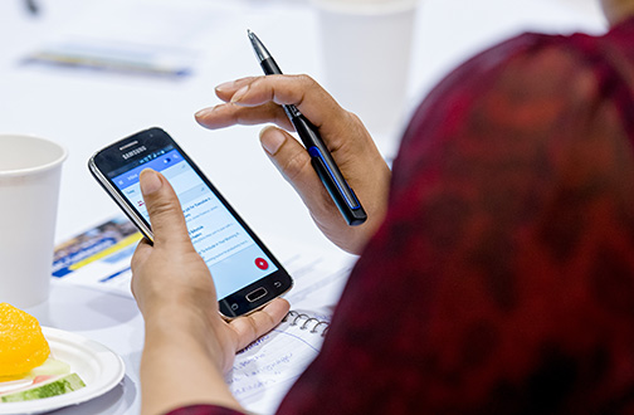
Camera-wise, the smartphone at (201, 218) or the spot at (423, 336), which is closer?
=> the spot at (423, 336)
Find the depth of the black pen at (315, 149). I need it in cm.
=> 81.3 cm
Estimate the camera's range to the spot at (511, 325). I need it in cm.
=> 55.6 cm
